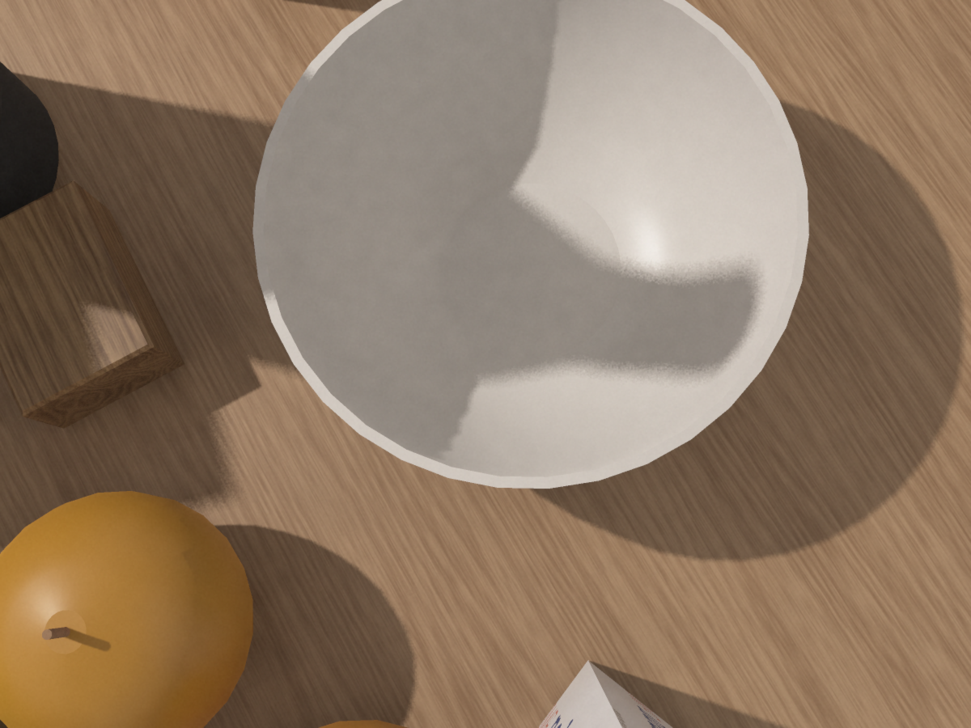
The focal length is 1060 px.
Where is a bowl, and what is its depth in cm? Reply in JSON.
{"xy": [531, 232], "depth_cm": 35.2}
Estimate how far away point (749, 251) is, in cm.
31.4
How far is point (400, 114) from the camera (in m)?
0.337
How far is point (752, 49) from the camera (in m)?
0.364
